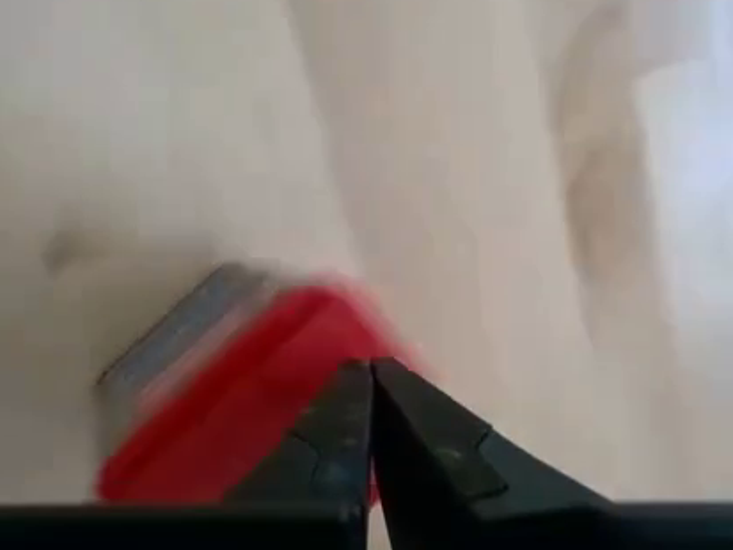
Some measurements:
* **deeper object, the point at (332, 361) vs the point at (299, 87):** point at (299, 87)
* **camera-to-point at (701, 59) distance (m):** 0.269
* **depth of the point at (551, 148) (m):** 0.237
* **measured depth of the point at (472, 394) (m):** 0.228
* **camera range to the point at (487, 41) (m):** 0.222
